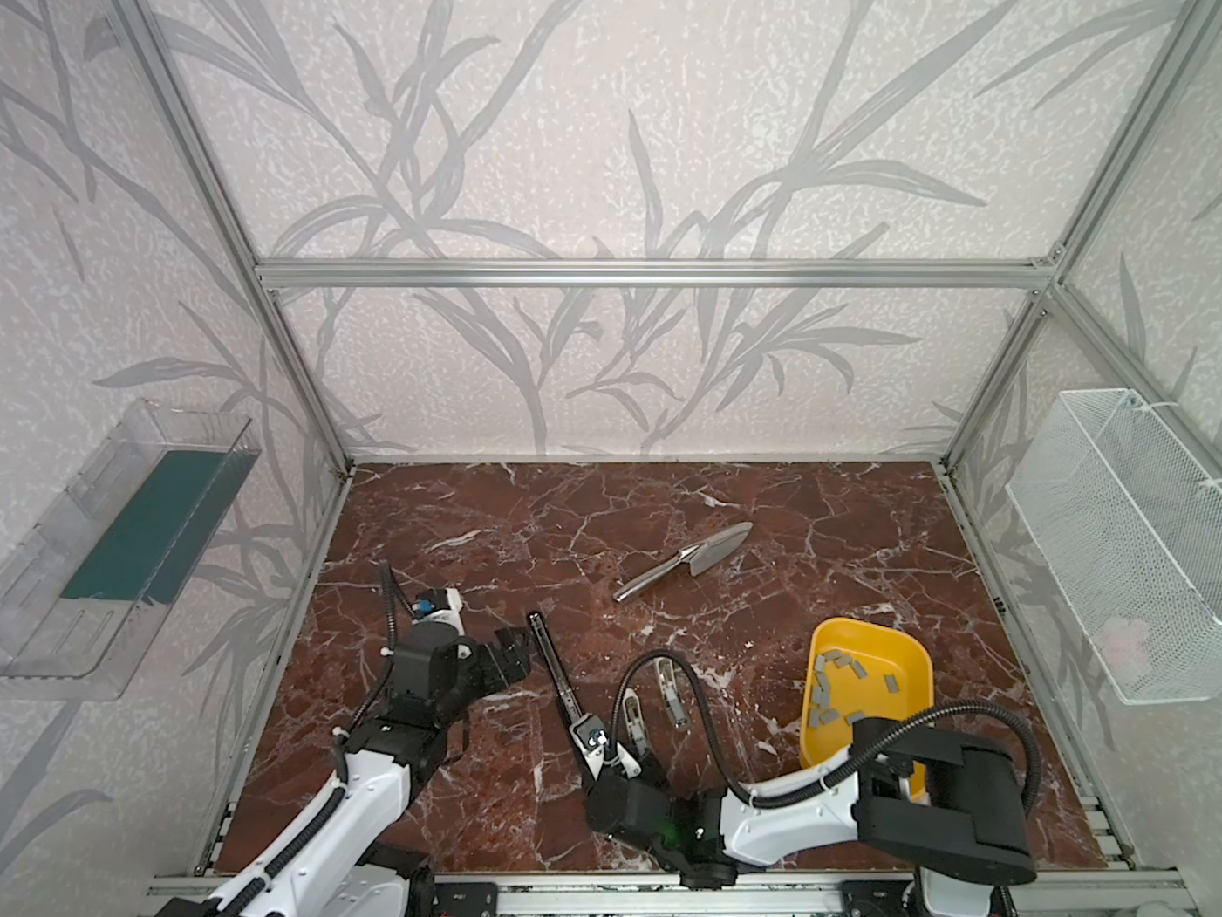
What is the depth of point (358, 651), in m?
0.981
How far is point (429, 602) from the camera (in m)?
0.768
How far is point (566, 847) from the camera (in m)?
0.809
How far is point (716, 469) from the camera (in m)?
1.230
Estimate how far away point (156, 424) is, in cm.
78.3
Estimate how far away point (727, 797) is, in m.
0.619
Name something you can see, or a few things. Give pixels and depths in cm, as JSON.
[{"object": "silver metal trowel", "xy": [701, 555], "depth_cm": 108.1}, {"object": "green sponge in bin", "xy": [164, 539], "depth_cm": 64.6}]
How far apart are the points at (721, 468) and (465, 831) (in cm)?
75.4
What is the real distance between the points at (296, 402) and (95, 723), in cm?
59.6
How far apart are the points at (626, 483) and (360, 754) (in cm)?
71.9
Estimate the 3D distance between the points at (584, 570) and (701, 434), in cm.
36.6
